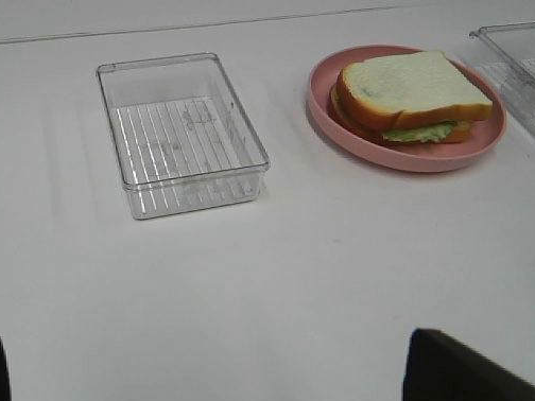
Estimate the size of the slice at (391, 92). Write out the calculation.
Physical size: about 13.4 cm
Edges: (339, 99), (470, 83)
Size in the image = sqrt((470 - 339)^2 + (99 - 83)^2) = 132 px
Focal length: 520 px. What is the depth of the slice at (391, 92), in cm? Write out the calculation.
Depth = focal length * physical size / size in the image = 520 * 13.4 / 132 = 52.8 cm
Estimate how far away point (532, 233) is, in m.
0.48
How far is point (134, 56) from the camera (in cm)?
65.9
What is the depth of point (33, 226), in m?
0.47
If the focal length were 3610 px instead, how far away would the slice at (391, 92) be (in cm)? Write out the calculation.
Depth = focal length * physical size / size in the image = 3610 * 13.4 / 132 = 366.5 cm
